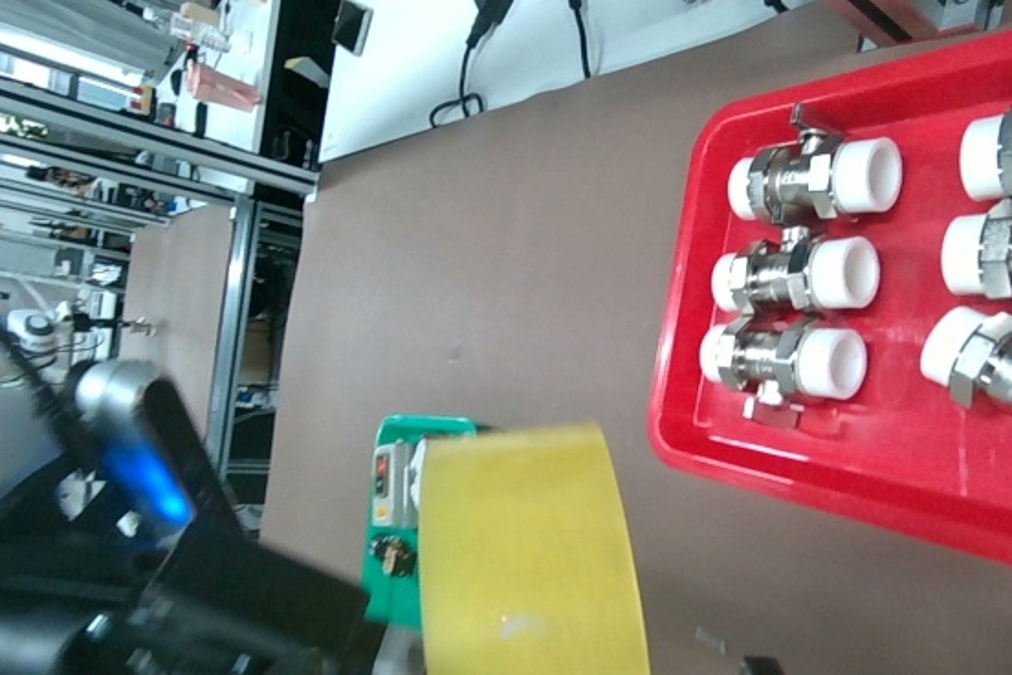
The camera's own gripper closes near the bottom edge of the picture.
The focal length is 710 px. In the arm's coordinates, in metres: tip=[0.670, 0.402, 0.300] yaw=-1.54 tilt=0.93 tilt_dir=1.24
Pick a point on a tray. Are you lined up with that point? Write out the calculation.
Tray: pixel (897, 457)
Spot straight below the gripper: (598, 662)
Error right in the image: about -0.059 m, ignoring height (the point only appears right of the landing spot because of the viewpoint)
Error up in the image: about 0.073 m
Image right, in the arm's axes = (cos(yaw), sin(yaw)) = (cos(-1.54), sin(-1.54)) = (0.031, -1.000)
Image up, in the arm's axes = (-sin(yaw), cos(yaw)) = (1.000, 0.031)
Move = error right * image right + error up * image up = -0.059 * (0.031, -1.000) + 0.073 * (1.000, 0.031) = (0.071, 0.061) m
Goal = tip + move = (0.670, 0.402) + (0.071, 0.061) = (0.741, 0.463) m
Length of the move = sqrt(0.071^2 + 0.061^2) = 0.094 m
Lined up (within 0.02 m)? 0.094 >= 0.02, so no
